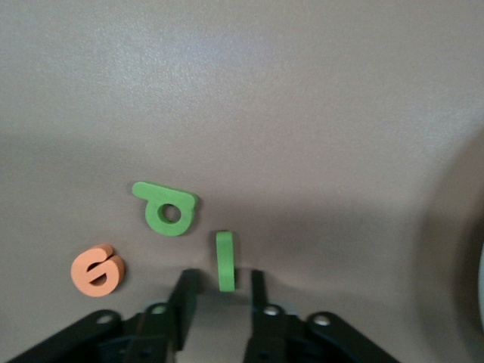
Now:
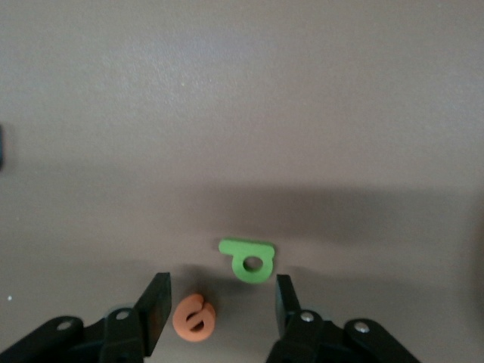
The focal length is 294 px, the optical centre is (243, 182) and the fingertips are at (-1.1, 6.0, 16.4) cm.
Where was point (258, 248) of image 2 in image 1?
[177, 196]
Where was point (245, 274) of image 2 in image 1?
[159, 224]
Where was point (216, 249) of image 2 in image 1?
[130, 192]
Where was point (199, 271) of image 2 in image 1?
[109, 217]
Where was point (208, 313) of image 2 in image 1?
[113, 265]
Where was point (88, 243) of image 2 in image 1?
out of view
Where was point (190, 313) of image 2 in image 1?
[92, 263]
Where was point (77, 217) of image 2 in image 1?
out of view
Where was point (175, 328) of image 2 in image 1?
[73, 279]
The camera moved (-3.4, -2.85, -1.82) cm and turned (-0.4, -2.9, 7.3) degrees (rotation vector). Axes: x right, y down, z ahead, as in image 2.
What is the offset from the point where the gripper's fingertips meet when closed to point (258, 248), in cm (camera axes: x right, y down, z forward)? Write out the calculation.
Same point in image 1: (177, 196)
Lens distortion: small
Without the rotation = (177, 196) rotated by (0.4, 2.9, -7.3) degrees = (195, 201)
Shift in x = 195 - 258 = -63 px
Pixels from centre = 195 - 243 = -48 px
Depth = (focal length × move right - pixels from centre × move ahead) / shift = (294 × (-3.4) - (-48) × (-1.82)) / (-63) = (-999.6 - 87.36) / (-63) = -1086.96 / (-63) = 17.3 cm
Right of the camera = (x - centre x) × depth / focal length = (258 - 243) × 17.3 / 294 = 0.9 cm
Down from the camera = (y - centre y) × depth / focal length = (248 - 182) × 17.3 / 294 = 3.9 cm
Offset = (right, down, depth) - fingertips = (0.9, 3.9, 17.3) - (-1.1, 6.0, 16.4) = (2.0, -2.1, 0.9) cm
Between the fingers? no
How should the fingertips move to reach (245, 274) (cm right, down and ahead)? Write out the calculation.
Same point in image 1: (159, 224)
Lens distortion: small
Without the rotation = (159, 224) rotated by (0.4, 2.9, -7.3) degrees = (181, 231)
Shift in x = 181 - 245 = -64 px
Pixels from centre = 181 - 243 = -62 px
Depth = (focal length × move right - pixels from centre × move ahead) / shift = (294 × (-3.4) - (-62) × (-1.82)) / (-64) = (-999.6 - 112.84) / (-64) = -1112.44 / (-64) = 17.4 cm
Right of the camera = (x - centre x) × depth / focal length = (245 - 243) × 17.4 / 294 = 0.1 cm
Down from the camera = (y - centre y) × depth / focal length = (274 - 182) × 17.4 / 294 = 5.4 cm
Offset = (right, down, depth) - fingertips = (0.1, 5.4, 17.4) - (-1.1, 6.0, 16.4) = (1.2, -0.6, 1.0) cm
Between the fingers? maybe
